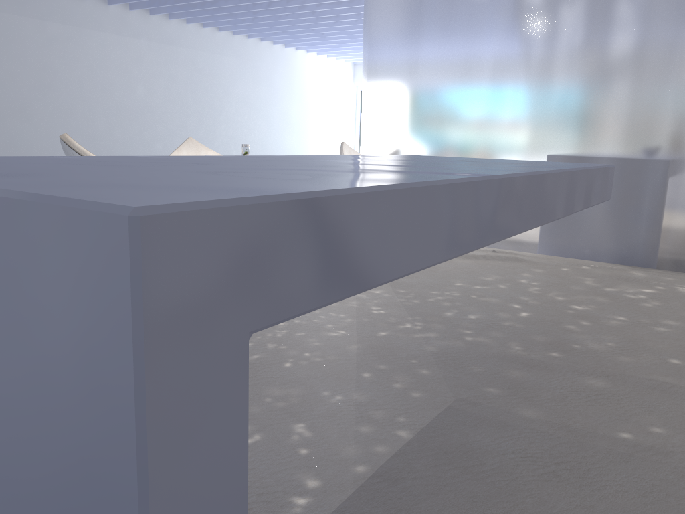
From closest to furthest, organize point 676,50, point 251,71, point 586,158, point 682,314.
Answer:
1. point 682,314
2. point 676,50
3. point 586,158
4. point 251,71

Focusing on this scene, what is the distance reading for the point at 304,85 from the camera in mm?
11857

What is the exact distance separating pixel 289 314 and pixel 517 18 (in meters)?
2.22

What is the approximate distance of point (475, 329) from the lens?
1210 millimetres

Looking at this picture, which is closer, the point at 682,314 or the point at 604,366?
the point at 604,366

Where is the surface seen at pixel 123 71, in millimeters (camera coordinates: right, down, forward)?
(-3093, -2621, 8375)

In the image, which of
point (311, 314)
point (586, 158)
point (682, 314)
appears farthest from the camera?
point (586, 158)

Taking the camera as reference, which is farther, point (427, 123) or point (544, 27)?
point (427, 123)

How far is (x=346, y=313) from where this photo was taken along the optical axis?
1269 millimetres

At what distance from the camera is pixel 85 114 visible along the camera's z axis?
26.2 feet

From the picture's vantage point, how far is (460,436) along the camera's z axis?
0.77 m

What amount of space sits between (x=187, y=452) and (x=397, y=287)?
132 cm

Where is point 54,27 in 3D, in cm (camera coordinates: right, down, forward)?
(-363, -288, 747)

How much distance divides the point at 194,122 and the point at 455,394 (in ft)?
30.7

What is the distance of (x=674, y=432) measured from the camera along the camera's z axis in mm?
798

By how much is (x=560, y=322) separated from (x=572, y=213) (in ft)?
1.69

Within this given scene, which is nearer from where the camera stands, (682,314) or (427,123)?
(682,314)

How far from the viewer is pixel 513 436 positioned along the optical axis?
0.78m

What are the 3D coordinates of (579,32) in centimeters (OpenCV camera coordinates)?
(83, -78, 207)

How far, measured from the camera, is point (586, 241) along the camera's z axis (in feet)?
7.16

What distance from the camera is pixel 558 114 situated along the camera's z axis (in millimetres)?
2169

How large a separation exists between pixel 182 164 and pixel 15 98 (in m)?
7.89

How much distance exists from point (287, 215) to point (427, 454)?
52cm
